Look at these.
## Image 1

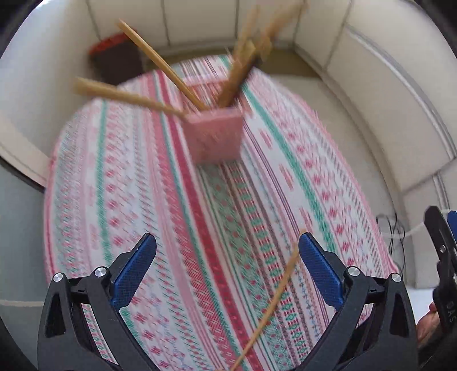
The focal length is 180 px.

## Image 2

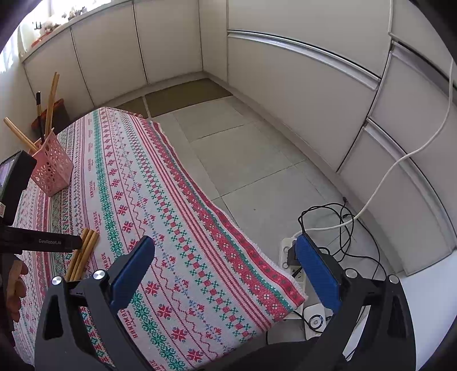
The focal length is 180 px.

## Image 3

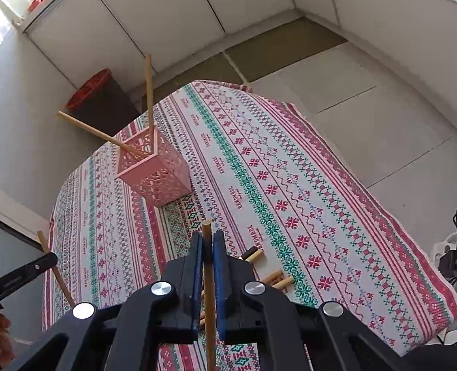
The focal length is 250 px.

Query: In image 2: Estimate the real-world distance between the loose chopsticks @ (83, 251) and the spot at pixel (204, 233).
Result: 6.8 inches
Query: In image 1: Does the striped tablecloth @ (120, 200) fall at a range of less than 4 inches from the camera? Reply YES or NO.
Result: NO
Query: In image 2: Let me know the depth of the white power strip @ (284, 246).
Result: 16.2 inches
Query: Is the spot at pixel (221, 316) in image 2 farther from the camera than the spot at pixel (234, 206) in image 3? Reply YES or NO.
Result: NO
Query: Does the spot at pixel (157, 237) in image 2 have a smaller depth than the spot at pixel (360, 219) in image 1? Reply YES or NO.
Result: YES
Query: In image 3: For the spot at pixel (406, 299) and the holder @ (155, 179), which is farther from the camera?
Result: the holder @ (155, 179)
